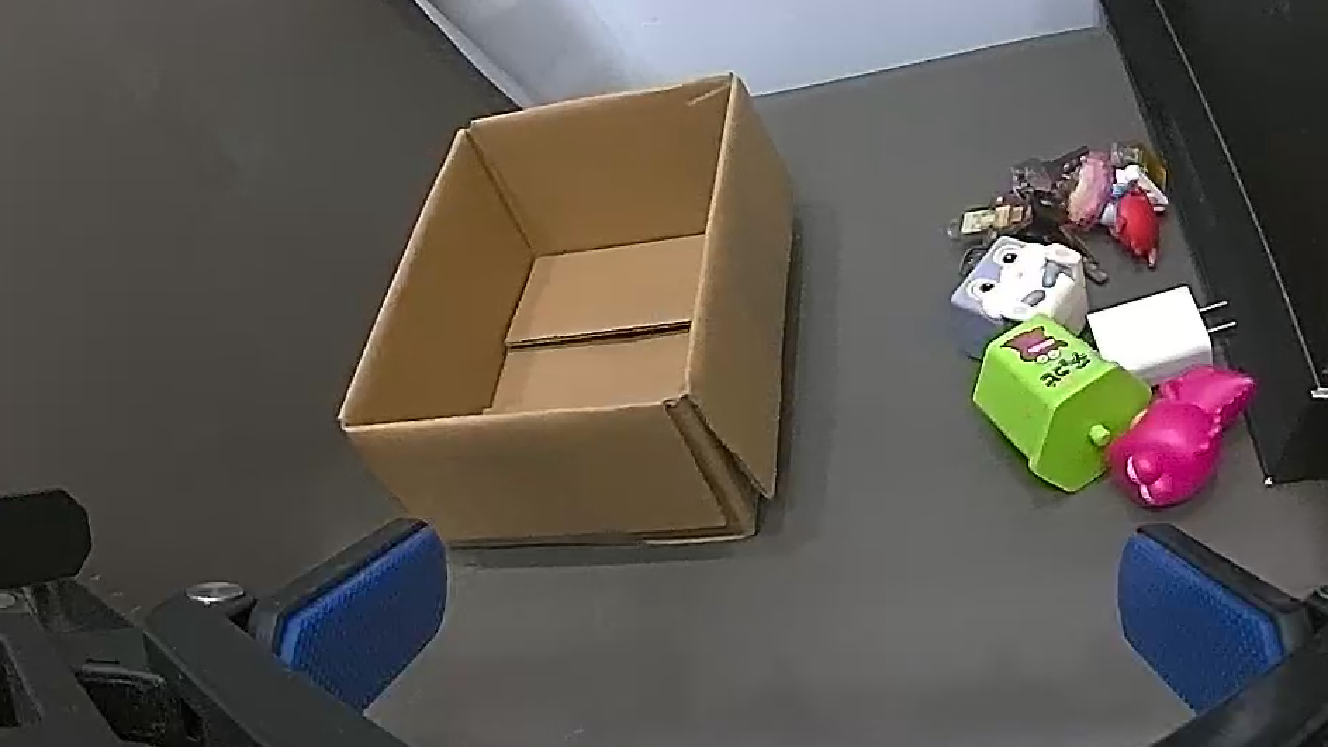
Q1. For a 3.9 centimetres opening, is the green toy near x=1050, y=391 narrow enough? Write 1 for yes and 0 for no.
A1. 0

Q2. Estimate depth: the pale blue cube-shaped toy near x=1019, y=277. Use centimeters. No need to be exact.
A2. 44 centimetres

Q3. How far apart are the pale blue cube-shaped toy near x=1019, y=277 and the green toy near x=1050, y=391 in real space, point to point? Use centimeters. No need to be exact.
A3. 8 centimetres

